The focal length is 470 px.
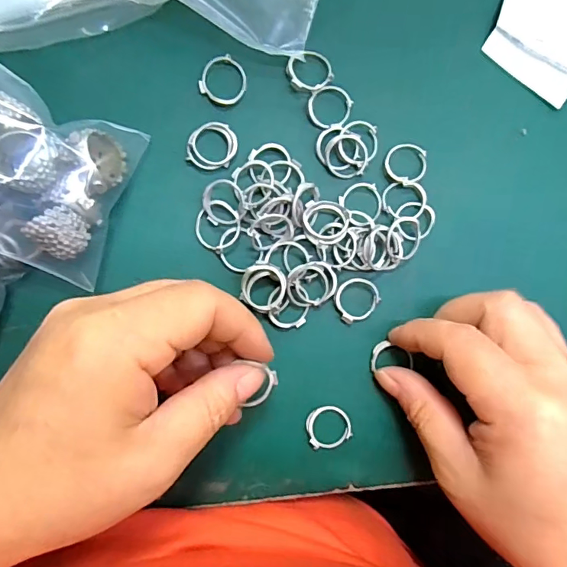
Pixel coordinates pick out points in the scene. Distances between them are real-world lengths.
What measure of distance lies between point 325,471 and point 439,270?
0.12 metres

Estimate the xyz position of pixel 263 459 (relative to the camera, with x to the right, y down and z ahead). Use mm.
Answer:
(-10, 86, 231)

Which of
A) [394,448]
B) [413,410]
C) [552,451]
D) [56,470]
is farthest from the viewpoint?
[394,448]

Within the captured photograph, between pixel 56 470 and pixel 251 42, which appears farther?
pixel 251 42

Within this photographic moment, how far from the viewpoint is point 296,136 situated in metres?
0.23

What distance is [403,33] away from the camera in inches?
9.65

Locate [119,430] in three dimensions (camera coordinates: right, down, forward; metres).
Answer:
(-0.050, 0.045, 0.143)

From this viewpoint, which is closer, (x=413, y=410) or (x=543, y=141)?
(x=413, y=410)

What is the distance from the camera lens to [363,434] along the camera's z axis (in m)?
0.24

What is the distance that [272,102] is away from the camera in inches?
9.12

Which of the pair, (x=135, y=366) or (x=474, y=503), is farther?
(x=474, y=503)

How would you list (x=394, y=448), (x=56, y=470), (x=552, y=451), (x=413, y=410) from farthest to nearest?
(x=394, y=448)
(x=413, y=410)
(x=552, y=451)
(x=56, y=470)

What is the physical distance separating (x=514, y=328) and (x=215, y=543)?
158 mm

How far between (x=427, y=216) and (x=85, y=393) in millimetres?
178

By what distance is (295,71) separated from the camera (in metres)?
0.23

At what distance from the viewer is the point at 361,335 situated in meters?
0.24

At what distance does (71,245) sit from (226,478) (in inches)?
5.13

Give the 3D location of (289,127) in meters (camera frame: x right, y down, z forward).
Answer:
(0.003, -0.077, 0.232)

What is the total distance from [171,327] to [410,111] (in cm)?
17.0

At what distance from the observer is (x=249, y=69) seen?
229 millimetres

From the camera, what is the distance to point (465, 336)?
198 millimetres

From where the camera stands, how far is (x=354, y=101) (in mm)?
238

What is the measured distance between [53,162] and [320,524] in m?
0.21
